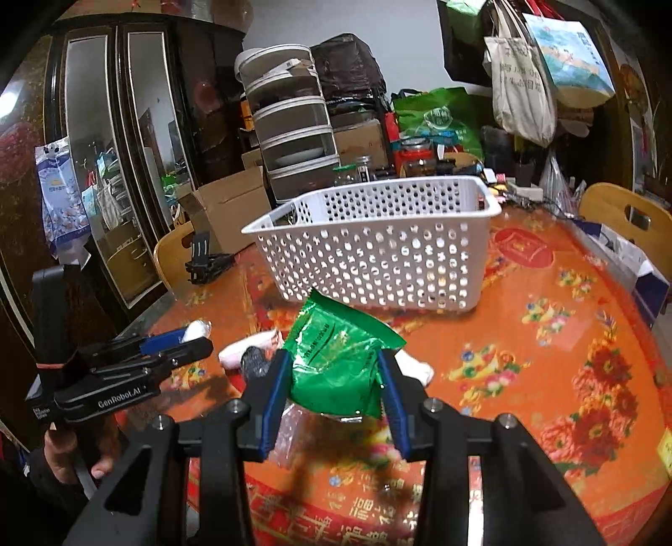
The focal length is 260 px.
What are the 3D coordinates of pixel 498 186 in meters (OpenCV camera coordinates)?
(0.466, -0.286, 0.573)

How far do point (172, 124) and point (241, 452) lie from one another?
202.9cm

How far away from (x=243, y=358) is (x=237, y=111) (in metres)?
1.462

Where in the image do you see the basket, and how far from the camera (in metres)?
[378,265], 0.261 metres

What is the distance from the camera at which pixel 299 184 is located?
2.394ft

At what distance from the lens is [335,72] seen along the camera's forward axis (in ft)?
2.864

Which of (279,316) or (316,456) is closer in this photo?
(316,456)

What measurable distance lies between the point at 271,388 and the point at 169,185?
7.572 feet

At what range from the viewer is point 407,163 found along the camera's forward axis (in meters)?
0.638

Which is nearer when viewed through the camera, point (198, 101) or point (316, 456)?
point (316, 456)

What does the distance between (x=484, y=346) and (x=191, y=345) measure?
0.897 ft

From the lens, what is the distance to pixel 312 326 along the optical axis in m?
0.137

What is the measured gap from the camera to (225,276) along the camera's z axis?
0.533 meters

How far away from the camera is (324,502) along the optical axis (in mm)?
139

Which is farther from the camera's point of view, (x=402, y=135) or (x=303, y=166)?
(x=402, y=135)

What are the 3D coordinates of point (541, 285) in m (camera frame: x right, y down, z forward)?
(0.287, -0.005, 0.269)

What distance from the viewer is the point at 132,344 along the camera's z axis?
0.610 feet

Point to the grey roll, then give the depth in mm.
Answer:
(256,363), 222 mm

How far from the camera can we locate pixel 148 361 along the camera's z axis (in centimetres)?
14.7

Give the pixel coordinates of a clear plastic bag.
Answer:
(290,437)
